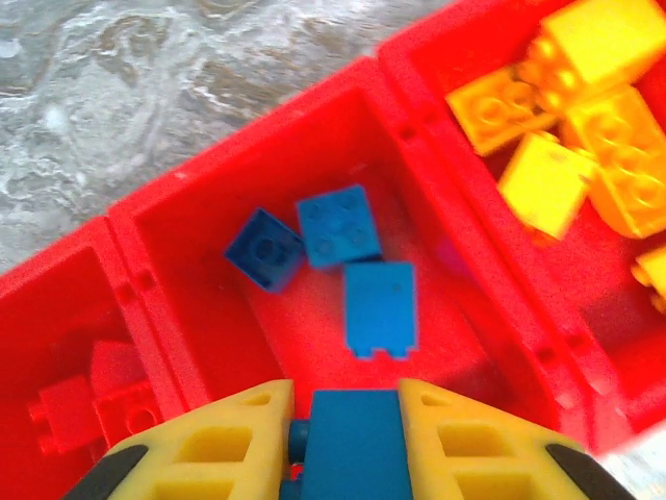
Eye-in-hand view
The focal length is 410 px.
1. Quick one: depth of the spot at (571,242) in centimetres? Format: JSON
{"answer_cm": 20.2}
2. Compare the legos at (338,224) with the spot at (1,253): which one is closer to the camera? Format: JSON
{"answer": "legos at (338,224)"}
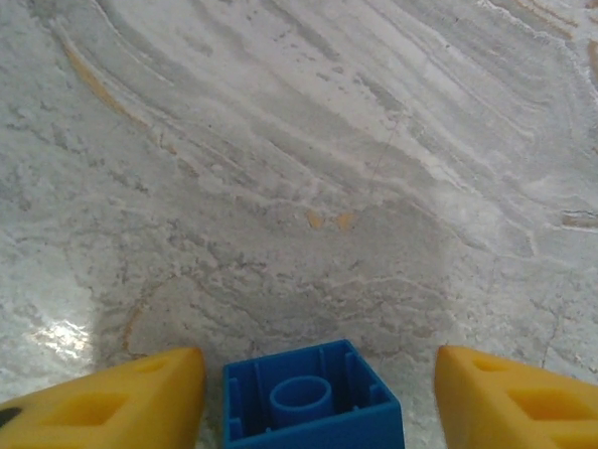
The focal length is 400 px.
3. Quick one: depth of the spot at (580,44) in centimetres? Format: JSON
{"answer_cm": 10.6}
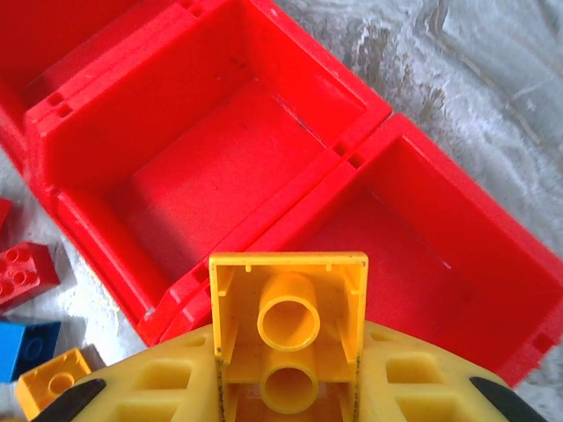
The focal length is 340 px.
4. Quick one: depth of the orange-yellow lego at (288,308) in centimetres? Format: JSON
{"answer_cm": 8.1}
